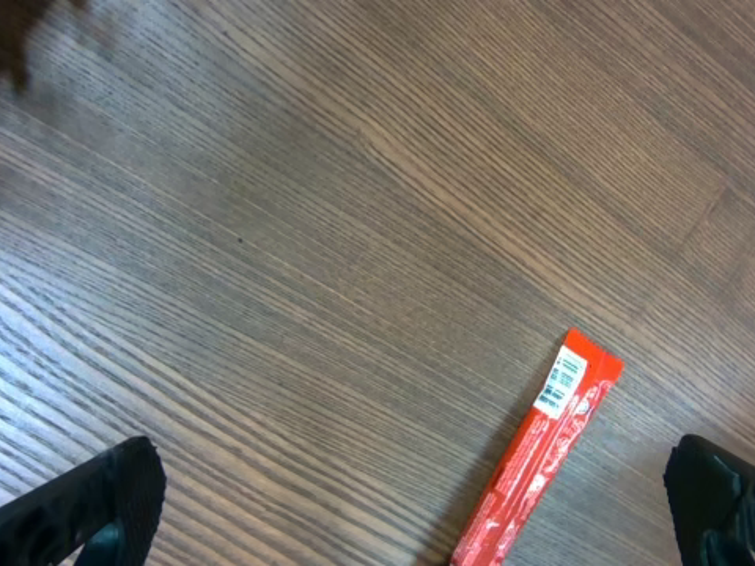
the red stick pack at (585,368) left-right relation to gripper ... right
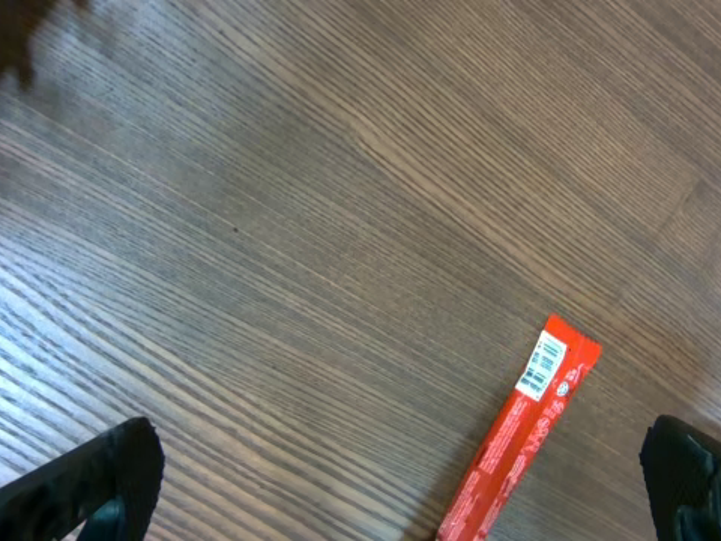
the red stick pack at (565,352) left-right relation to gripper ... right
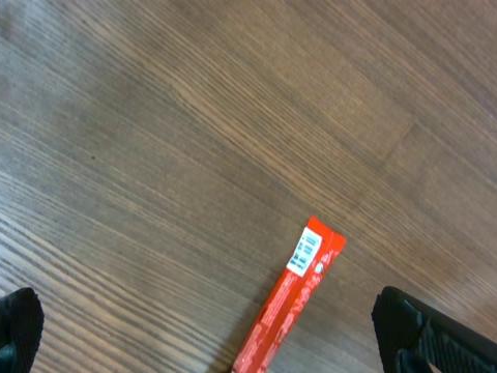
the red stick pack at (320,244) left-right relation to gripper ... right
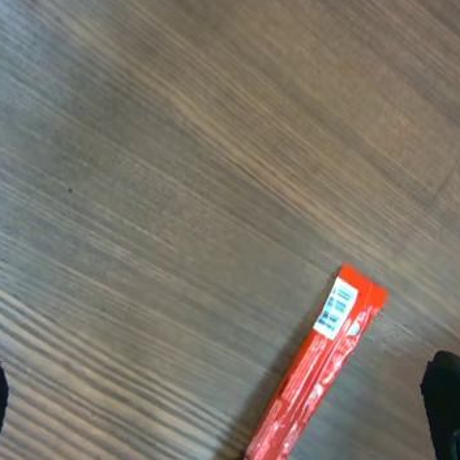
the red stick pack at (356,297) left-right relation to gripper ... right
